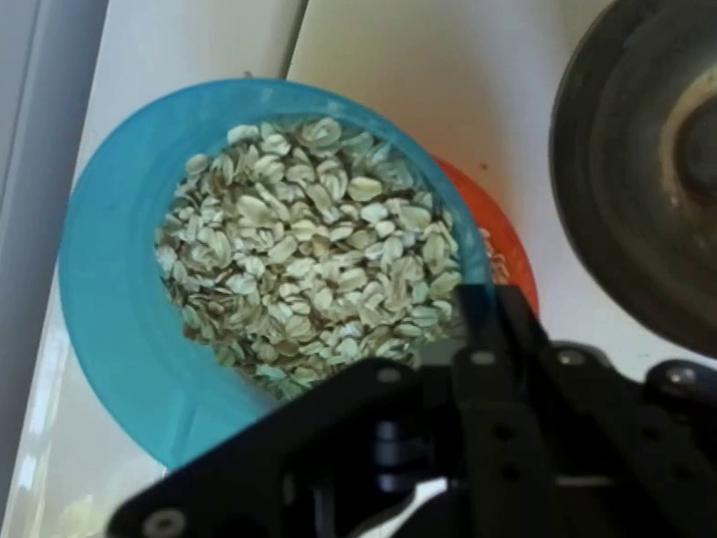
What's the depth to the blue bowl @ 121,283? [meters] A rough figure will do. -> 0.20 m
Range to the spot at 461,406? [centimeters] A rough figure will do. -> 10 cm
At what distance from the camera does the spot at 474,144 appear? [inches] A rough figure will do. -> 10 in
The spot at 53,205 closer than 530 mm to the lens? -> yes
